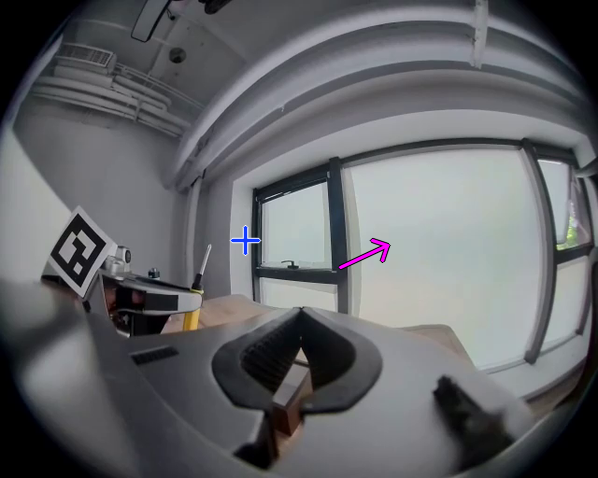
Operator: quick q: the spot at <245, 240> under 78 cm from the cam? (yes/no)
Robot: No.
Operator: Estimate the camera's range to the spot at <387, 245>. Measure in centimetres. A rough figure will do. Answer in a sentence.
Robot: The scene depth at the spot at <387, 245> is 87 cm.
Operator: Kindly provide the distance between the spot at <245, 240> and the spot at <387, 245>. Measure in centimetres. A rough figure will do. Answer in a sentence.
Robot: Going straight from the spot at <245, 240> to the spot at <387, 245> covers 126 cm.
